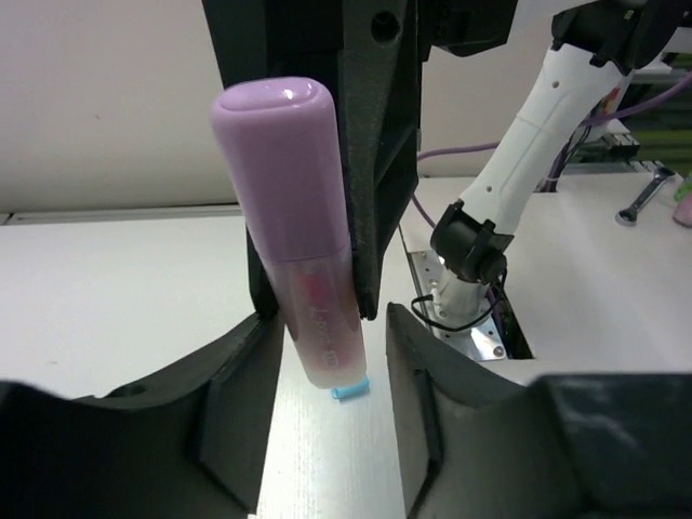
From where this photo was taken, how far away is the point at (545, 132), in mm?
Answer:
414
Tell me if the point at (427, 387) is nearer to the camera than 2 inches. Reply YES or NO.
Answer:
NO
